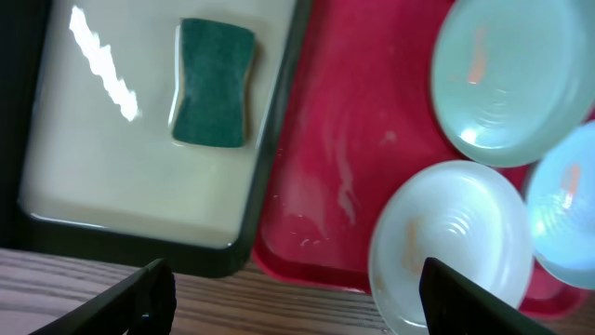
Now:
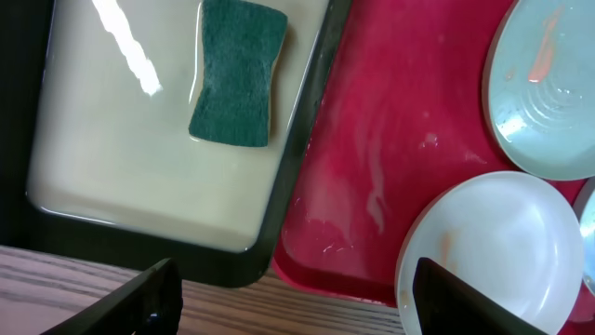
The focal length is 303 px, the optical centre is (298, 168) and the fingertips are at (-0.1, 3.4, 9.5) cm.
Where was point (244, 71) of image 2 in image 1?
[220, 82]
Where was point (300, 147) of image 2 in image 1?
[273, 145]
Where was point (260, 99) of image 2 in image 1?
[235, 105]
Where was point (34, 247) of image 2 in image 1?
[26, 248]
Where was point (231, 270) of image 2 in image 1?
[216, 264]
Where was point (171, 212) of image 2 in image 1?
[157, 213]
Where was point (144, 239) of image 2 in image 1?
[132, 240]
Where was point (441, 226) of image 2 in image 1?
[406, 214]
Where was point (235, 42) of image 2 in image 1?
[211, 57]
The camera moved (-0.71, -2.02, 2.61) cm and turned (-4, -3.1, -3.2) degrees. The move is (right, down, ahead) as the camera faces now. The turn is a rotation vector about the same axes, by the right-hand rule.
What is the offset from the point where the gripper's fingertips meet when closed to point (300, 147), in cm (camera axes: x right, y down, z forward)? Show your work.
In image 1: (273, 145)
Lens distortion: small
Corrected for the turn = (273, 145) rotated by (4, 3.1, 3.2) degrees = (291, 123)
Shift in y = 123 - 147 = -24 px
Pixels from centre = 123 - 168 = -45 px
Depth = (focal length × move down - pixels from centre × move ahead) / shift = (303 × (-2.02) - (-45) × 2.61) / (-24) = (-612.06 - (-117.45)) / (-24) = -494.61 / (-24) = 20.6 cm
Right of the camera = (x - centre x) × depth / focal length = (300 - 298) × 20.6 / 303 = 0.1 cm
Down from the camera = (y - centre y) × depth / focal length = (147 - 168) × 20.6 / 303 = -1.4 cm
Offset = (right, down, depth) - fingertips = (0.1, -1.4, 20.6) - (-0.1, 3.4, 9.5) = (0.2, -4.8, 11.1) cm
Would closing now pinch that exact spot? no
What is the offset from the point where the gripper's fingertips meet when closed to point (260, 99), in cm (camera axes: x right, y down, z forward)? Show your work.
In image 1: (235, 105)
Lens distortion: small
Corrected for the turn = (235, 105) rotated by (4, 3.1, 3.2) degrees = (255, 80)
Shift in y = 80 - 99 = -19 px
Pixels from centre = 80 - 168 = -88 px
Depth = (focal length × move down - pixels from centre × move ahead) / shift = (303 × (-2.02) - (-88) × 2.61) / (-19) = (-612.06 - (-229.68)) / (-19) = -382.38 / (-19) = 20.1 cm
Right of the camera = (x - centre x) × depth / focal length = (260 - 298) × 20.1 / 303 = -2.5 cm
Down from the camera = (y - centre y) × depth / focal length = (99 - 168) × 20.1 / 303 = -4.6 cm
Offset = (right, down, depth) - fingertips = (-2.5, -4.6, 20.1) - (-0.1, 3.4, 9.5) = (-2.4, -8.0, 10.6) cm
Would closing now pinch that exact spot? no
